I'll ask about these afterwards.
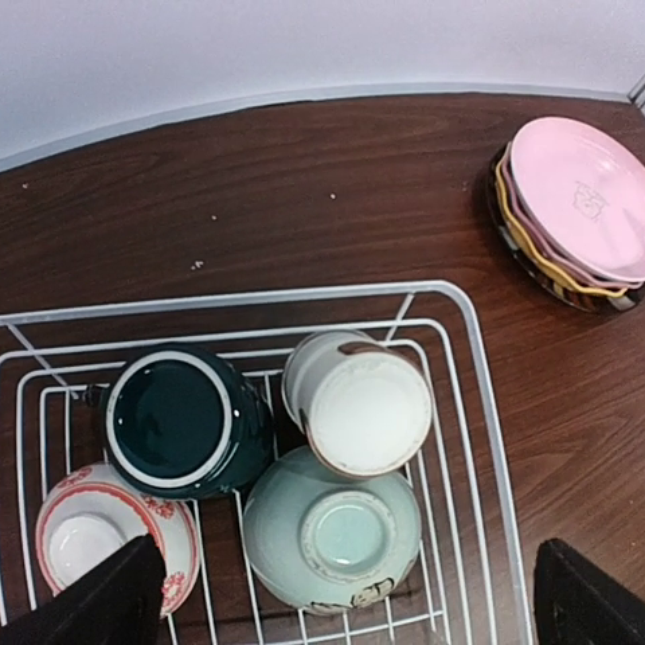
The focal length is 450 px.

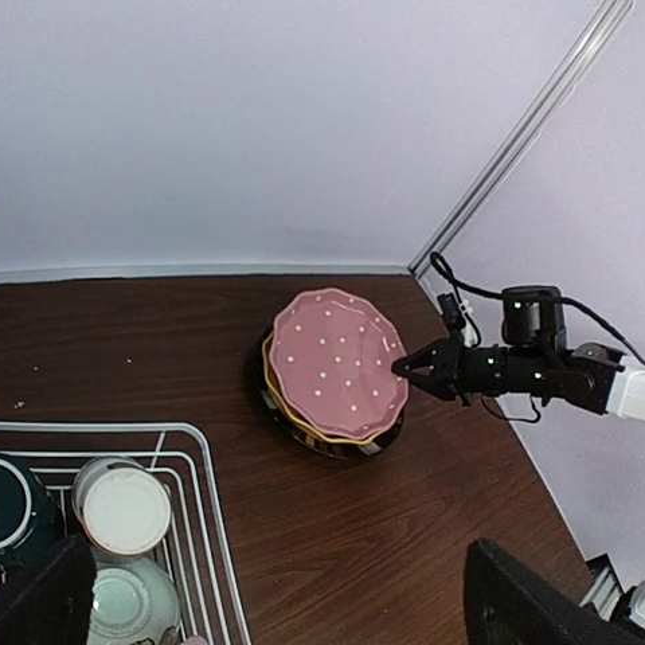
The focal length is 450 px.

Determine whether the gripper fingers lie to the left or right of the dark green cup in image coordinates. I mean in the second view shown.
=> right
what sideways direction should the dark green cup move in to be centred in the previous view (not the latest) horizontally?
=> right
